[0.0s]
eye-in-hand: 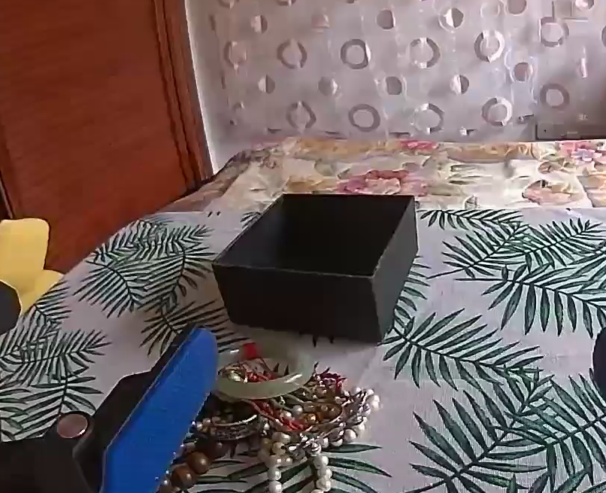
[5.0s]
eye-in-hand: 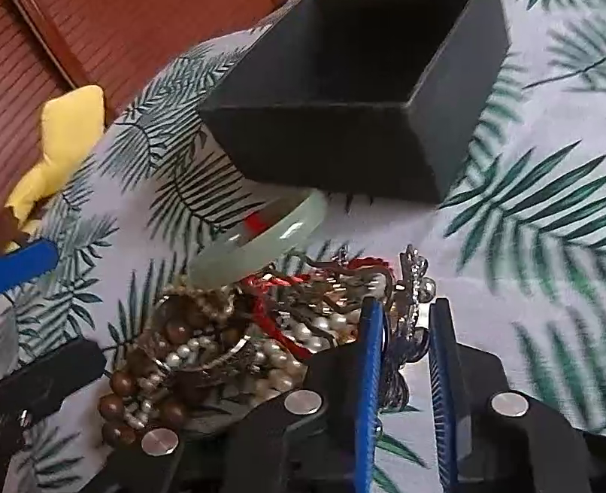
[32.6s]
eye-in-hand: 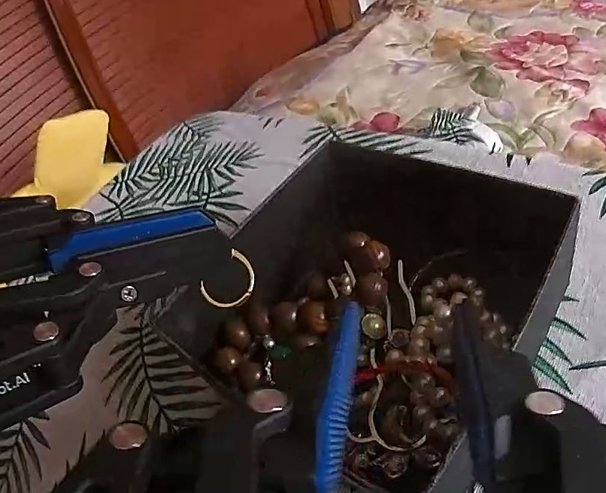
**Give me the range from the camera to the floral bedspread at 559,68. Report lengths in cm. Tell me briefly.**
Around 79 centimeters.

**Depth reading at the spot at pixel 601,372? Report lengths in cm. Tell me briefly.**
Maybe 16 centimeters.

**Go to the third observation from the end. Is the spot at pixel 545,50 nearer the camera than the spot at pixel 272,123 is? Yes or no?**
Yes

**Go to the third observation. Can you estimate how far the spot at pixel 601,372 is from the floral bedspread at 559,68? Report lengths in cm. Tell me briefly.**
Approximately 86 centimeters.

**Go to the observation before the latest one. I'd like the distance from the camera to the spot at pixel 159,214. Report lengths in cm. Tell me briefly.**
30 centimeters from the camera.

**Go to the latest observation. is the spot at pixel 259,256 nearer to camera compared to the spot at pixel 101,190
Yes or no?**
Yes

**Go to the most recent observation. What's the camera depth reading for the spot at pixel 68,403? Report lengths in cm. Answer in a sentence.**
It's about 25 centimeters away.

